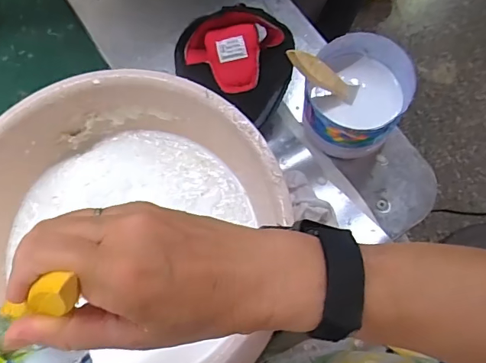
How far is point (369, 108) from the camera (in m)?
0.436
